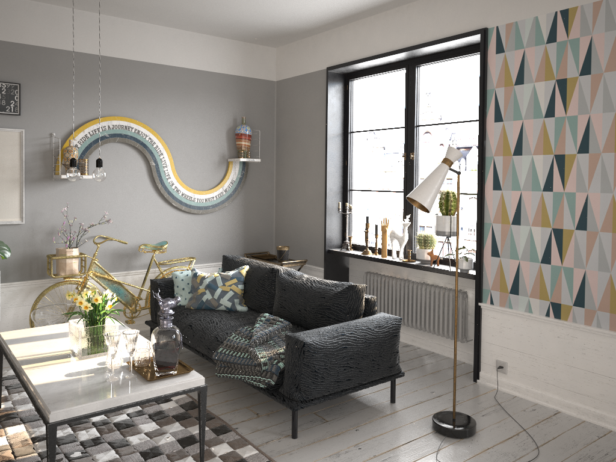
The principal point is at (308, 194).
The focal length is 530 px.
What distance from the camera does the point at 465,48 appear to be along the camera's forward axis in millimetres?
4303

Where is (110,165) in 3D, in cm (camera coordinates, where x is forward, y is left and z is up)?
(500, 185, 27)

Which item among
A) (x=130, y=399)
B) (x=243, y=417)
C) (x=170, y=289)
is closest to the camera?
(x=130, y=399)

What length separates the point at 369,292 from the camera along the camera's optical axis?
205 inches

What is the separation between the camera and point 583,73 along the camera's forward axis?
3370 mm

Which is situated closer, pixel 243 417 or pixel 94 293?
pixel 94 293

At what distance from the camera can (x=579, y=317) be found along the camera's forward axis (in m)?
3.40

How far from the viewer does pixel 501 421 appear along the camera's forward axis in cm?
331

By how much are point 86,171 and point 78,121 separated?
477 mm

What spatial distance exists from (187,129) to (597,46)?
3727mm

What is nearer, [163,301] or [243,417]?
[163,301]

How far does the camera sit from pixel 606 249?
10.7 ft

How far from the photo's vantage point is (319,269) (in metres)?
5.47

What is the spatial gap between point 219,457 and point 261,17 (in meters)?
3.70

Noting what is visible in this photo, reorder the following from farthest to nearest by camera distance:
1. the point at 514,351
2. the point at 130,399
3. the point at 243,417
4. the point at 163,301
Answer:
the point at 514,351 → the point at 243,417 → the point at 163,301 → the point at 130,399

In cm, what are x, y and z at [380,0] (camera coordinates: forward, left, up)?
(445, -61, 162)

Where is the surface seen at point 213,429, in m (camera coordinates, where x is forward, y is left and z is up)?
(3.13, 0.55, -1.38)

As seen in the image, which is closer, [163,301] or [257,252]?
[163,301]

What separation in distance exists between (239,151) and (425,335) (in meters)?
2.61

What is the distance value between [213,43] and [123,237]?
2.21 metres

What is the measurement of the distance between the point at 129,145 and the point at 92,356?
2.64 metres

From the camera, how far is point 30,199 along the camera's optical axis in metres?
4.59

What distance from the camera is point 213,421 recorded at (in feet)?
10.6
